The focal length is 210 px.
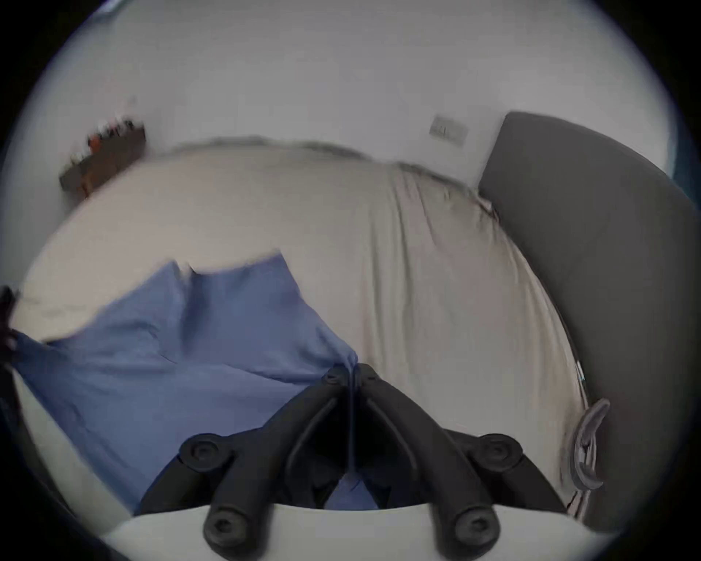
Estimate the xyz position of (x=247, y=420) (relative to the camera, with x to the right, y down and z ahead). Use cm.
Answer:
(-9.9, 13.5, 15.6)

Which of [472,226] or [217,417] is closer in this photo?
[217,417]

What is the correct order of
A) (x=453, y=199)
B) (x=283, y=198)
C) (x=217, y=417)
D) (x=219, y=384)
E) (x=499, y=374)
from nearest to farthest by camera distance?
(x=217, y=417) < (x=219, y=384) < (x=499, y=374) < (x=283, y=198) < (x=453, y=199)

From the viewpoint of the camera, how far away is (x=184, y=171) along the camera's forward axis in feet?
1.901

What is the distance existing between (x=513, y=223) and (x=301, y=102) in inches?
42.24

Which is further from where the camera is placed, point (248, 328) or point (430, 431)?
point (248, 328)

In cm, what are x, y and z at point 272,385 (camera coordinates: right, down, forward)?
(-7.7, 10.5, 18.2)

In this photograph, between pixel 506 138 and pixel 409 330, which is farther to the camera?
pixel 506 138

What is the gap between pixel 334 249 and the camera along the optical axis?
38.5 centimetres

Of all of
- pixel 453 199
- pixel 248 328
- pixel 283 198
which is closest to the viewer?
pixel 248 328

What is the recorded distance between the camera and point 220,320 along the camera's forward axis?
223 mm

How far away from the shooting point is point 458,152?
0.820 metres

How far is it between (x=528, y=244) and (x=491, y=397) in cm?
56.3

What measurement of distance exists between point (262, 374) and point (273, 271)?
15.9 cm

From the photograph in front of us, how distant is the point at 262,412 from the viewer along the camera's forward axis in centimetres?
16.4

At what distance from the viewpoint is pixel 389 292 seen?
33.4 cm

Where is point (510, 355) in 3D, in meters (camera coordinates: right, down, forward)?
(0.285, 0.132, 0.281)

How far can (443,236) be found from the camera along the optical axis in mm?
508

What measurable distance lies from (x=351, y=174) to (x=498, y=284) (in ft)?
2.017

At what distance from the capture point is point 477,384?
0.791 feet

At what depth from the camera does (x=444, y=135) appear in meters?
0.777

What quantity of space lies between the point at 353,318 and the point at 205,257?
0.281 m

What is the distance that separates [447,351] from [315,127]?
3.528 feet
